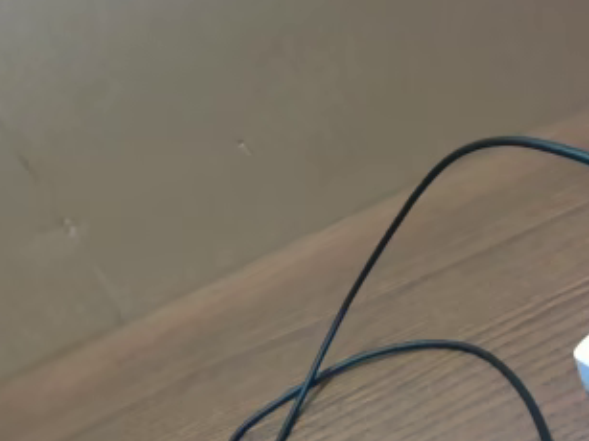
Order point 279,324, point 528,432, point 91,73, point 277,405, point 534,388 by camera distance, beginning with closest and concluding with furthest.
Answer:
point 528,432 → point 534,388 → point 277,405 → point 279,324 → point 91,73

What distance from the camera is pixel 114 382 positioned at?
1.792 feet

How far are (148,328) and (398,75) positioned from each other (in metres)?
0.347

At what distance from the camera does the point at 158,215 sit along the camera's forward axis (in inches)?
24.50

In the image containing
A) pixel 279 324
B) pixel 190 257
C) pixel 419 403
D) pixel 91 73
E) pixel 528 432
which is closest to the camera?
pixel 528 432

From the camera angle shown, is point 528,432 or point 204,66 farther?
point 204,66

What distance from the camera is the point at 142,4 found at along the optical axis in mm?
561

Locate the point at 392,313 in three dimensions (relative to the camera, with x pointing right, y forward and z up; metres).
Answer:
(0.071, 0.465, -0.069)

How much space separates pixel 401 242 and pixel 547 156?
15.8 cm

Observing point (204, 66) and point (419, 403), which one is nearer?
point (419, 403)

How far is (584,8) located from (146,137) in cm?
43.0

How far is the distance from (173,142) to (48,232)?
15.8cm

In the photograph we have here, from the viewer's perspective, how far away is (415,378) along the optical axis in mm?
393

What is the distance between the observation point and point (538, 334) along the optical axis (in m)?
0.383

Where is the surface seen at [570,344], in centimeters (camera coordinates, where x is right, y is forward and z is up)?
(15.6, 36.6, -7.1)

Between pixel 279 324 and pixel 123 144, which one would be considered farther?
pixel 123 144

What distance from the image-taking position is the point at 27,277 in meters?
0.623

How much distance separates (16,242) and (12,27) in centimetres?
20.8

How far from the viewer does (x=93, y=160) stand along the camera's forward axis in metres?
0.596

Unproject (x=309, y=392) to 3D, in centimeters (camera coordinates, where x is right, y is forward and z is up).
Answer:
(1.0, 42.3, -11.7)

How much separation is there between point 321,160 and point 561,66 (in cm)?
24.7

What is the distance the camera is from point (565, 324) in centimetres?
38.2

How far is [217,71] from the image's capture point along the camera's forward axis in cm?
58.8
